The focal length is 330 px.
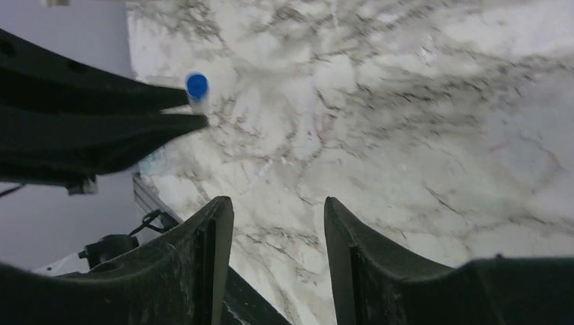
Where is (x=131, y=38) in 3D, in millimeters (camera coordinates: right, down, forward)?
(-294, -235, 616)

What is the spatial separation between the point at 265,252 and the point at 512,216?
0.251 metres

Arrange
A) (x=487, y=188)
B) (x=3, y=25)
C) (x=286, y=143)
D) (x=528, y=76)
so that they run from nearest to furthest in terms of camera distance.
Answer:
(x=528, y=76)
(x=487, y=188)
(x=286, y=143)
(x=3, y=25)

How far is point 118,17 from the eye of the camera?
0.651m

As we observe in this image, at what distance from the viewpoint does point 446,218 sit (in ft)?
0.650

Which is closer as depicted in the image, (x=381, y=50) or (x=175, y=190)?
(x=381, y=50)

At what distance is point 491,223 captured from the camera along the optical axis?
7.04 inches

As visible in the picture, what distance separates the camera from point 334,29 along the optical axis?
0.793ft

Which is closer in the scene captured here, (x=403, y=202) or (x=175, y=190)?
(x=403, y=202)

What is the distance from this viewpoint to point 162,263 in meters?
0.075

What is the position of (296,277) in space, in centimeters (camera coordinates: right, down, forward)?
(0.9, 11.5, 32.8)

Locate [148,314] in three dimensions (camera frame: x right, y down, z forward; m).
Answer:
(-0.026, 0.029, 0.062)

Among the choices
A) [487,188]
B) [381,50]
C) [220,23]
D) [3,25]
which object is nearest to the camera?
[487,188]

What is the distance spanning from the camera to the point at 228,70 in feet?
1.197

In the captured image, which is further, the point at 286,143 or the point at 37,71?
the point at 286,143

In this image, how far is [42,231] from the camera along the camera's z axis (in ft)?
2.185

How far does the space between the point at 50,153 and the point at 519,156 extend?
24.3cm

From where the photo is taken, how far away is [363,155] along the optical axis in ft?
0.785

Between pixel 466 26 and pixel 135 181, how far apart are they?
74.1 cm

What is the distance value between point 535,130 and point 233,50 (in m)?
0.284

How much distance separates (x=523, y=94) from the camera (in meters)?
0.158

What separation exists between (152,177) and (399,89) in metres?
0.559

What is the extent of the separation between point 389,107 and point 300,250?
0.541 feet
